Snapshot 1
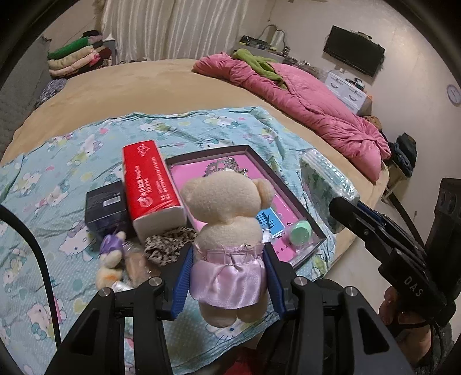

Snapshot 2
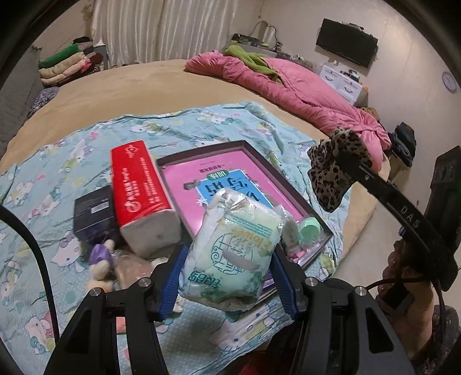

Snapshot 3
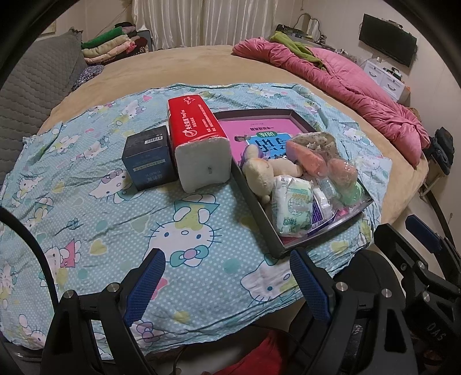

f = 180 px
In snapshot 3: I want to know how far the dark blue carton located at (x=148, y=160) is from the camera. Roughly 0.240 m from the viewpoint.
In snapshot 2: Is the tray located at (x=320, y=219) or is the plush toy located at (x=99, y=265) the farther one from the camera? The tray is the more distant one.
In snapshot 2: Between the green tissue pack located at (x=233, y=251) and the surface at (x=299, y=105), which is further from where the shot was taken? The surface at (x=299, y=105), I'd say.
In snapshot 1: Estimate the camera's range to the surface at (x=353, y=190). Close to 0.123 m.
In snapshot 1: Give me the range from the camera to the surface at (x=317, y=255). Roughly 0.324 m.
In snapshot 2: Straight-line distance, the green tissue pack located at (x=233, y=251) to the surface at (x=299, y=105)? I get 0.805 m.
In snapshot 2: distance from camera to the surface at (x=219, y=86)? The surface at (x=219, y=86) sits about 0.779 m away.
